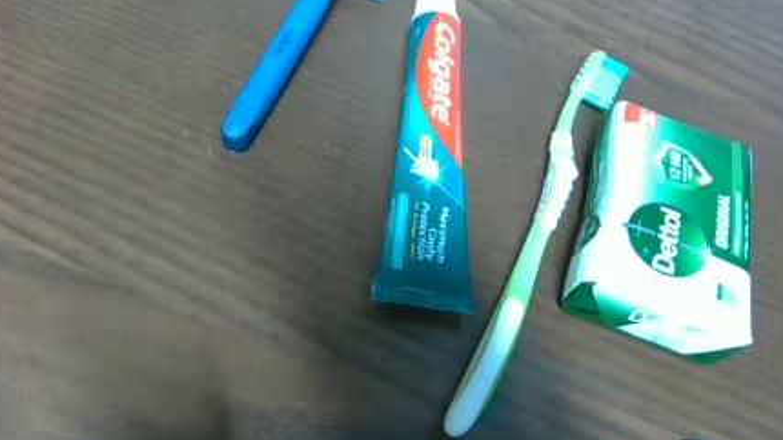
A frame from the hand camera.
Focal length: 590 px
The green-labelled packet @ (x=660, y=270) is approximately 5 centimetres in width.
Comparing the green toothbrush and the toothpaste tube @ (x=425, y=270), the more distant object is the green toothbrush.
